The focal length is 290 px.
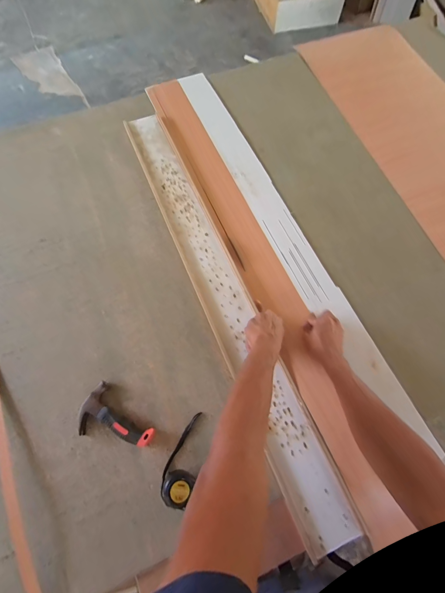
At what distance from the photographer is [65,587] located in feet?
1.655

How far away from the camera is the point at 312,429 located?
576 millimetres

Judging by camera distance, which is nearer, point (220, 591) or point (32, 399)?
point (220, 591)

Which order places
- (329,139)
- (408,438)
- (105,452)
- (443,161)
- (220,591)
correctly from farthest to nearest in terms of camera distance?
1. (443,161)
2. (329,139)
3. (105,452)
4. (408,438)
5. (220,591)

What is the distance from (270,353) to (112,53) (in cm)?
260.7

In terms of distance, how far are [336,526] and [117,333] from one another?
57.0cm

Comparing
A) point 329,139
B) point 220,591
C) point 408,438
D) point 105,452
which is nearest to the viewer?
point 220,591

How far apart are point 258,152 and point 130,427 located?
2.675 ft

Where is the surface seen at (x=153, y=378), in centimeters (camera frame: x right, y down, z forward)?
(-15.1, 17.9, 63.4)

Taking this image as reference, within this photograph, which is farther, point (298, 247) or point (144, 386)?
point (298, 247)

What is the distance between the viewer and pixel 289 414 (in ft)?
1.942

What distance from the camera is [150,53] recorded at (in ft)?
6.906

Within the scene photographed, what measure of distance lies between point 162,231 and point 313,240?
397 millimetres

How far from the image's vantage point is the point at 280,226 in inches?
30.68

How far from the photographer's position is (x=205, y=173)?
2.735 ft

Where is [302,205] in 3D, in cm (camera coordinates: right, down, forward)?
(22.3, -25.2, 80.5)

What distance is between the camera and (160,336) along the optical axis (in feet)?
2.187

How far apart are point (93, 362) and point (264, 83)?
3.408ft

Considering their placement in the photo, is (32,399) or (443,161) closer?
(32,399)

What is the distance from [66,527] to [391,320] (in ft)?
2.587

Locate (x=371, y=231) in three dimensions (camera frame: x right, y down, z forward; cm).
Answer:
(38.8, -16.9, 75.9)

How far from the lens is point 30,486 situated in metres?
0.548

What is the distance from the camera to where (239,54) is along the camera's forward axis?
2.176 meters
